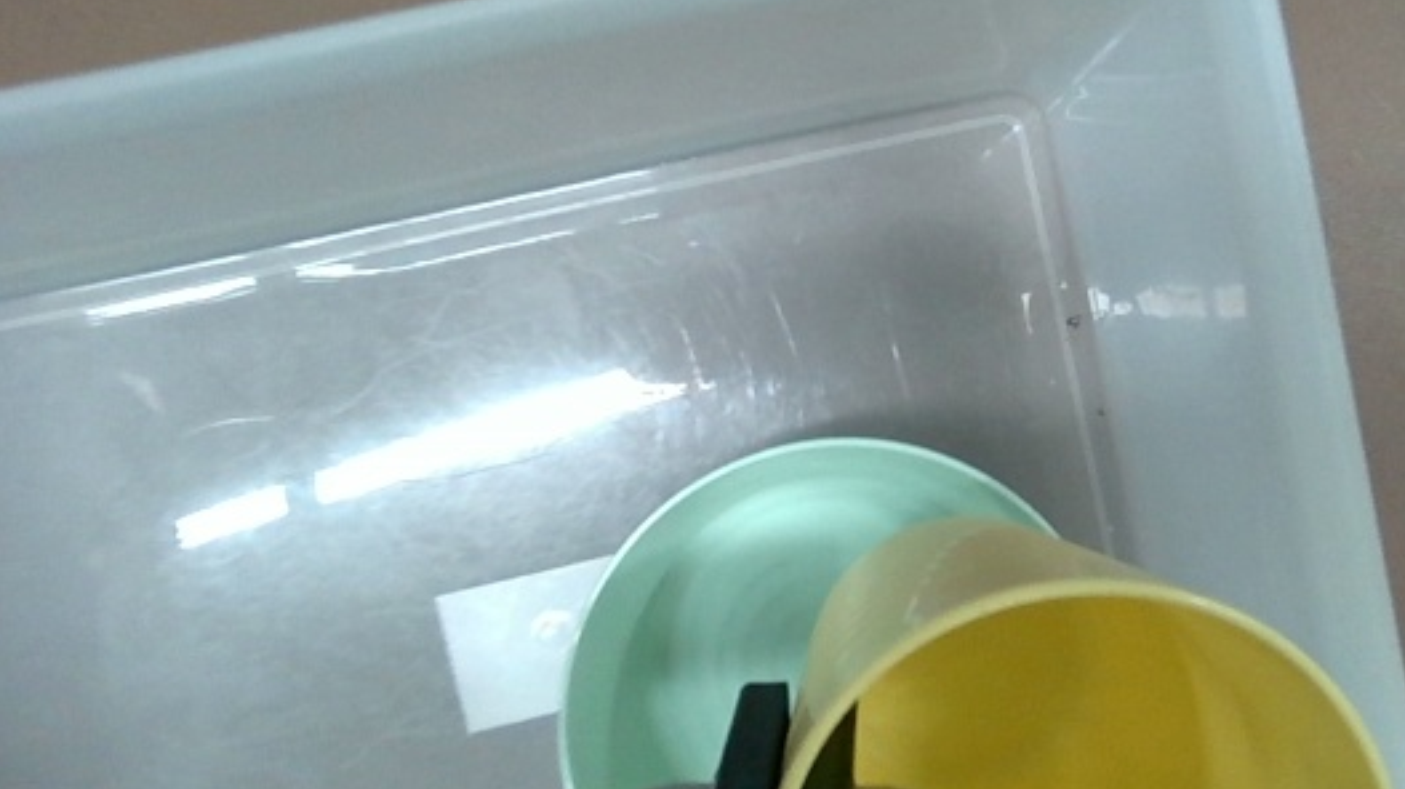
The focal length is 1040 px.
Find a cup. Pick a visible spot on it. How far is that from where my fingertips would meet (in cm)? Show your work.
Where the fingertips would meet: pixel (794, 785), depth: about 16.4 cm
Cup: pixel (1030, 678), depth: about 20.5 cm
Ahead = object depth - fingertip depth = 20.5 - 16.4 = 4.1 cm
Right of the fingertips: about 4.4 cm
Down from the fingertips: about -0.6 cm
Total distance = sqrt(ahead^2 + right^2 + down^2) = sqrt(4.1^2 + 4.4^2 + (-0.6)^2) = 6.0 cm
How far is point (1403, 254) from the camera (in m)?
0.276
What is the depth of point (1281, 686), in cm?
14.0
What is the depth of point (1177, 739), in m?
0.176
